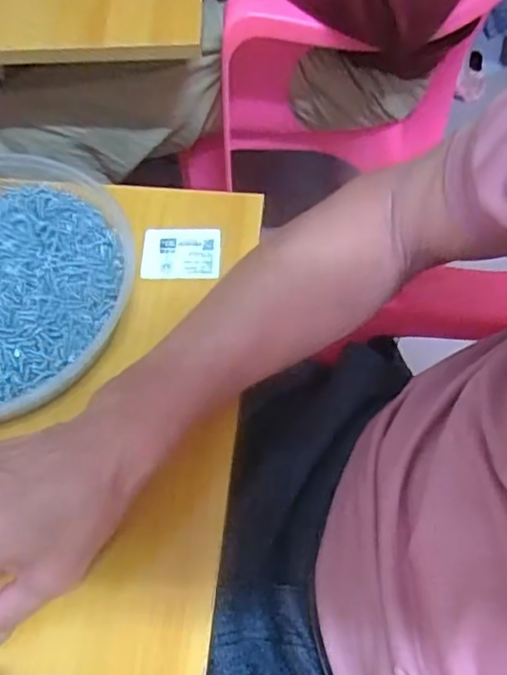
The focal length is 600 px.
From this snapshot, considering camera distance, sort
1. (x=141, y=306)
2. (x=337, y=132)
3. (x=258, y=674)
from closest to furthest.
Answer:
1. (x=258, y=674)
2. (x=141, y=306)
3. (x=337, y=132)

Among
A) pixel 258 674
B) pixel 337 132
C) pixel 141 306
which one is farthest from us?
pixel 337 132

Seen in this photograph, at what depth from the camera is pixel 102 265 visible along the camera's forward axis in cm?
43.6

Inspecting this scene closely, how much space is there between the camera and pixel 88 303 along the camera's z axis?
420 millimetres

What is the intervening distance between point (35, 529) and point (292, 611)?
0.17 metres

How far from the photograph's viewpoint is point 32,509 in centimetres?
28.3

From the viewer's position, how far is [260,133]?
829 millimetres

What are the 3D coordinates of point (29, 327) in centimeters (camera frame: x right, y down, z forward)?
(-15.0, -0.5, 40.8)

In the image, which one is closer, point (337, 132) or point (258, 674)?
point (258, 674)

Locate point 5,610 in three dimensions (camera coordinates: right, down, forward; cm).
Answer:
(-12.9, 14.3, 30.3)

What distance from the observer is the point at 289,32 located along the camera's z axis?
661mm

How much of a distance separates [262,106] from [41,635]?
0.66 m

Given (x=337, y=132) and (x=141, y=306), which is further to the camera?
(x=337, y=132)

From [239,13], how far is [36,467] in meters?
0.54

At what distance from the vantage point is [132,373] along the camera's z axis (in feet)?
1.12

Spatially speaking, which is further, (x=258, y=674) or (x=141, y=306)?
(x=141, y=306)

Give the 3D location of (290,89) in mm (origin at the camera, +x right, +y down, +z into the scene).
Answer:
(45, -299, 763)

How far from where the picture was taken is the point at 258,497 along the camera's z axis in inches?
15.91

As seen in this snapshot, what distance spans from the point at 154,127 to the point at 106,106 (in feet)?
0.20

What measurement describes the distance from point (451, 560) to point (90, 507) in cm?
18.0

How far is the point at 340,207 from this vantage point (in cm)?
38.5

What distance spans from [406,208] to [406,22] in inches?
14.18

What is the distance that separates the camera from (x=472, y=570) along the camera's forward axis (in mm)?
278
